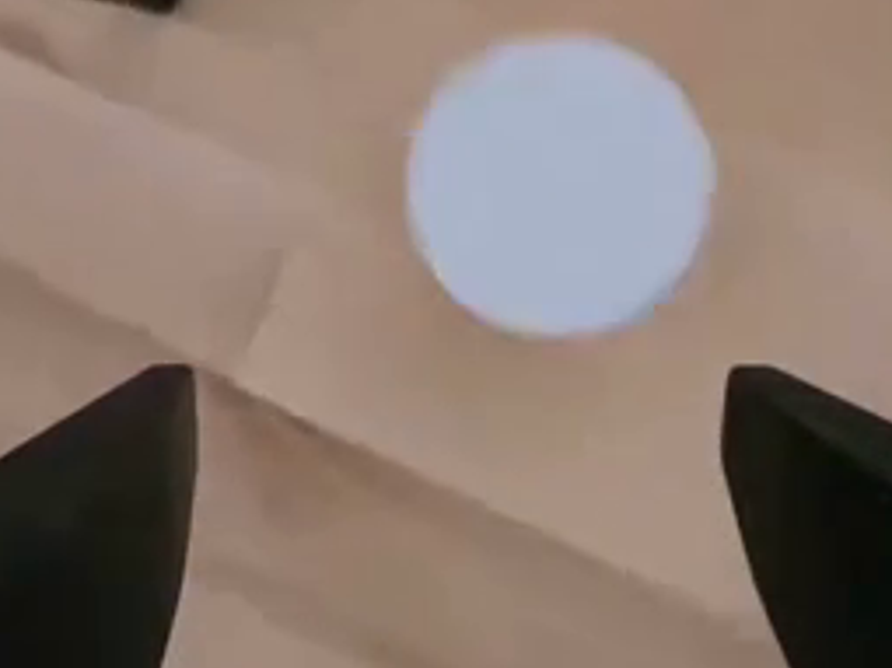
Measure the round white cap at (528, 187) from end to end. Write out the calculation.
Actual size ≈ 4.5 cm
Endpoints: (407, 187), (715, 187)
Apparent size = 715 - 407 = 308 px
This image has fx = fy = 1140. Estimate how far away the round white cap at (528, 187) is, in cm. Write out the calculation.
Depth = focal length · actual size / apparent size = 1140 · 4.5 / 308 = 16.7 cm
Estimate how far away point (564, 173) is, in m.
0.166
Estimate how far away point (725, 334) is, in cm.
22.8
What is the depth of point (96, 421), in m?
0.090
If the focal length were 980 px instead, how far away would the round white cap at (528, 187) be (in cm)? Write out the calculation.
Depth = focal length · actual size / apparent size = 980 · 4.5 / 308 = 14.3 cm
